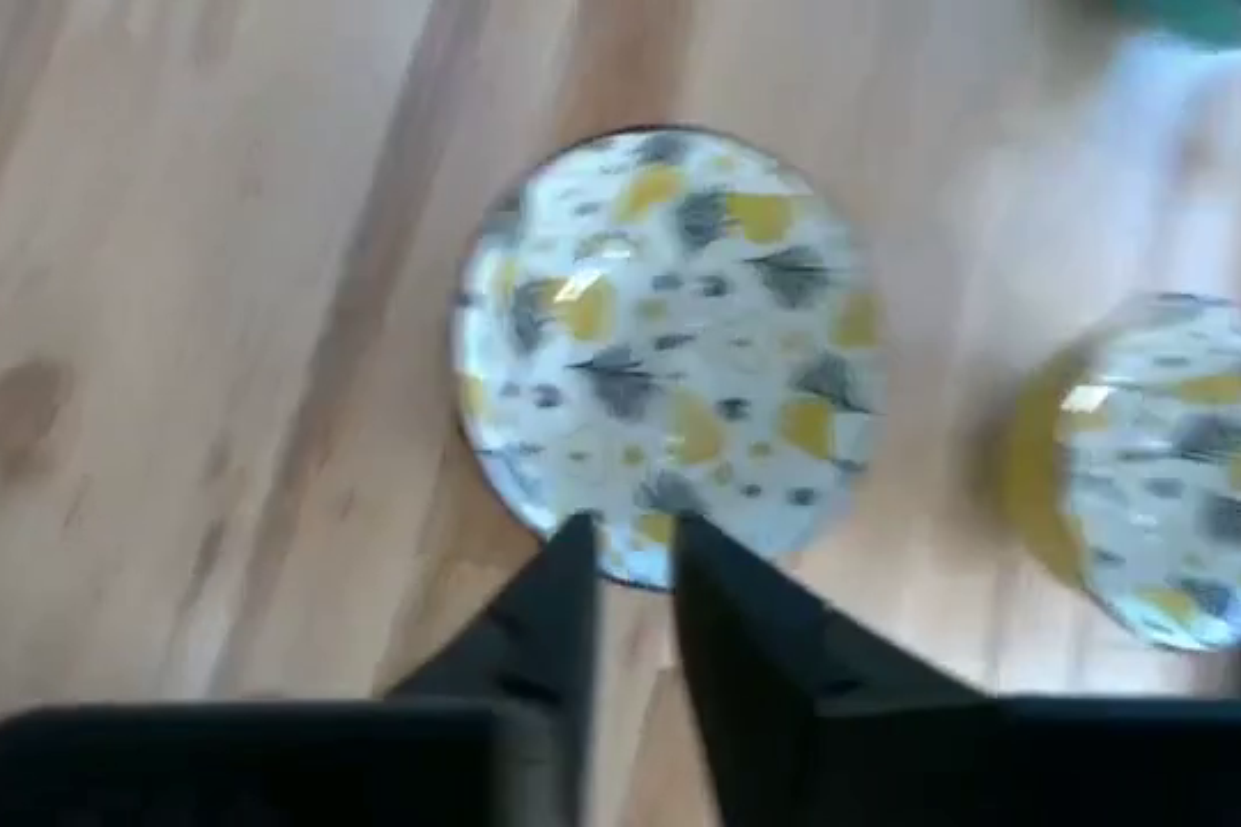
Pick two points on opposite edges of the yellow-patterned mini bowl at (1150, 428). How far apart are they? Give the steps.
Actual span ≈ 11.7 cm
Edges: (1147, 302), (1147, 639)
Apparent span = 639 − 302 = 337 px
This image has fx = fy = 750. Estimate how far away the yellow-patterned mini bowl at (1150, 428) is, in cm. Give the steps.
Depth = focal length × actual span ÷ apparent span = 750 × 11.7 ÷ 337 = 26.0 cm
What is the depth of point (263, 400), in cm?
20.6
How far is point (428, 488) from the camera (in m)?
0.219
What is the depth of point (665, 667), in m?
0.239
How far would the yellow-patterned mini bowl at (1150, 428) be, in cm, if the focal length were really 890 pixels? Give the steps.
Depth = focal length × actual span ÷ apparent span = 890 × 11.7 ÷ 337 = 30.9 cm
